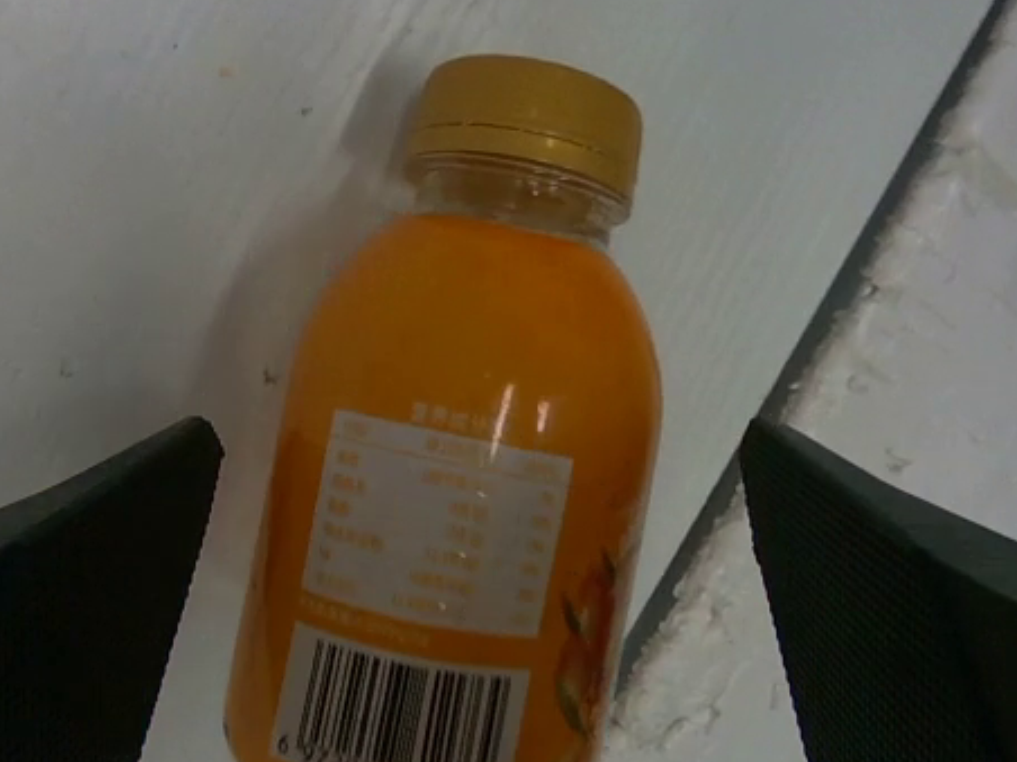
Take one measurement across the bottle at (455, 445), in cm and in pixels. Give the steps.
Real size ≈ 5.8 cm
Edge pixels: (283, 411), (649, 484)
Size in pixels = sqrt((649 - 283)^2 + (484 - 411)^2) = 373 px
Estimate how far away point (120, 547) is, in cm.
11.3
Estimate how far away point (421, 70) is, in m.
0.16
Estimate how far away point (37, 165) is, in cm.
14.2
